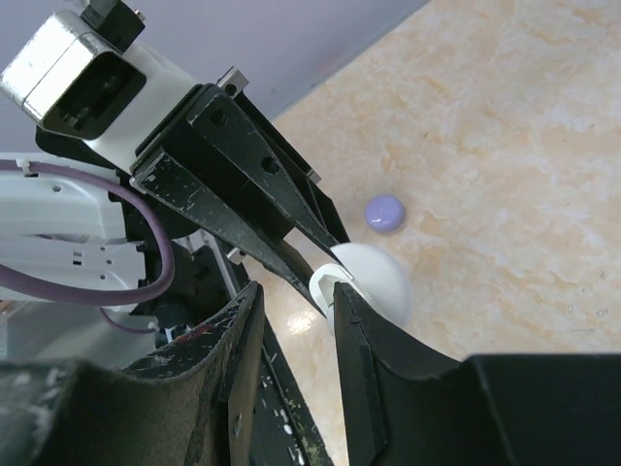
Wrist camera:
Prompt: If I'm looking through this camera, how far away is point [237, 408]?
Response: 9 centimetres

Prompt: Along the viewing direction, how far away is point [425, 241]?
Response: 46 centimetres

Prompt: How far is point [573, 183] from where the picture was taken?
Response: 42 centimetres

